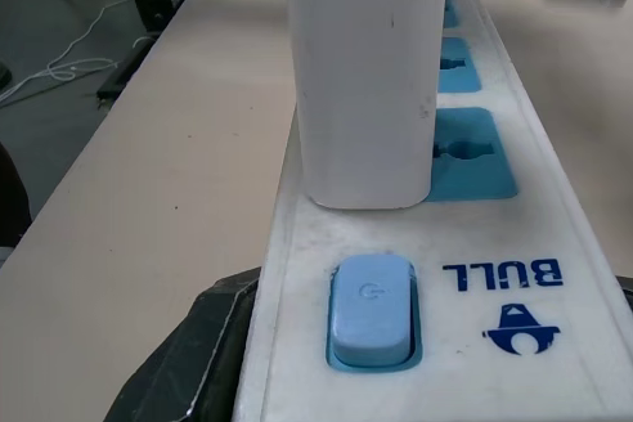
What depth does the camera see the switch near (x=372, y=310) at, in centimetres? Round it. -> It's about 7 cm away.
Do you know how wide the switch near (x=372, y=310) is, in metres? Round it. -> About 0.01 m.
